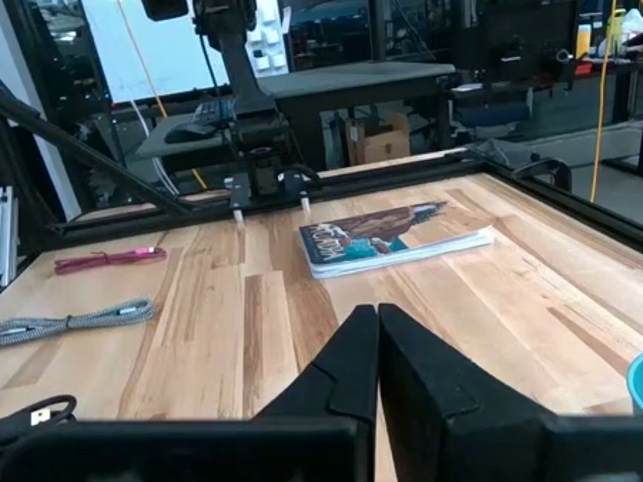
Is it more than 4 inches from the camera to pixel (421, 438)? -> no
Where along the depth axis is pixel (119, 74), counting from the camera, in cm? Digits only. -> 288.0
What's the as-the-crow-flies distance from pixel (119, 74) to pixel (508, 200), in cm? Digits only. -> 286.6
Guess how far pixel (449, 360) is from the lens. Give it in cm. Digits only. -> 7.5
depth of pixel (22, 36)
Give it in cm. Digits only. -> 316.7
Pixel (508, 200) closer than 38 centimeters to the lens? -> no
